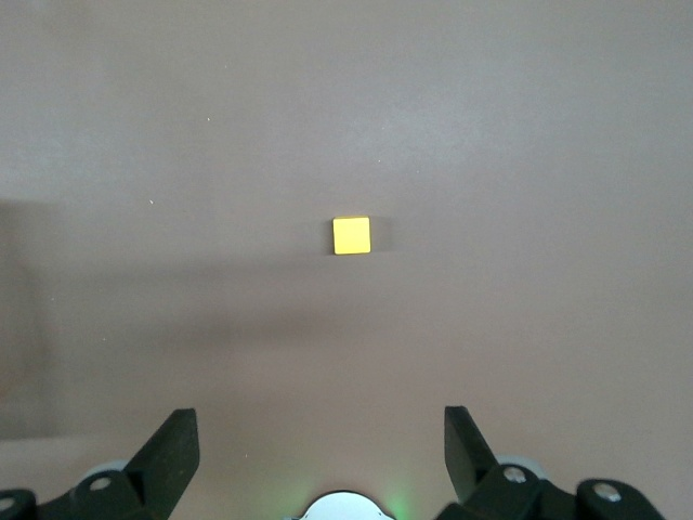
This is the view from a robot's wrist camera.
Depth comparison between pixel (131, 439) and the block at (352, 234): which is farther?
Pixel (131, 439), it's more distant.

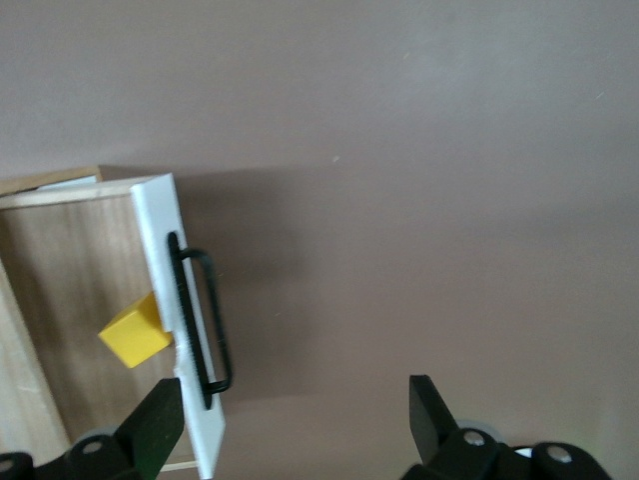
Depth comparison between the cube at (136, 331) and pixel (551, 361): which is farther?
Pixel (551, 361), it's more distant.

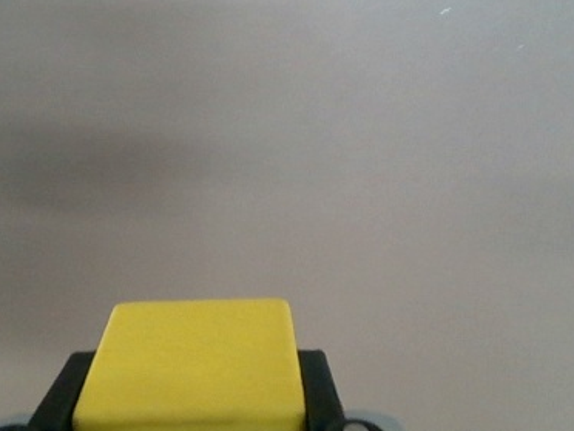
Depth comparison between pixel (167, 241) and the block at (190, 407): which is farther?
Pixel (167, 241), it's more distant.

